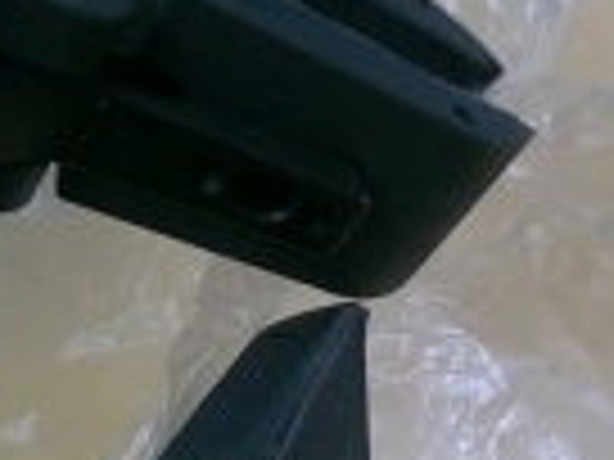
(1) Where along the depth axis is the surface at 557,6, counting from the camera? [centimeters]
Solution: 12.8 cm
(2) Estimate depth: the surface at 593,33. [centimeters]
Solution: 12.7 cm
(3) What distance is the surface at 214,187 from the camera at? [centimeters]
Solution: 8.9 cm
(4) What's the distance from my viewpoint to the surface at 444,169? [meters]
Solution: 0.081 m
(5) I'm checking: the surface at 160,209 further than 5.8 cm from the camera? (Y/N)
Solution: Y
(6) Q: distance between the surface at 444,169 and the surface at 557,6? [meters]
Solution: 0.057 m
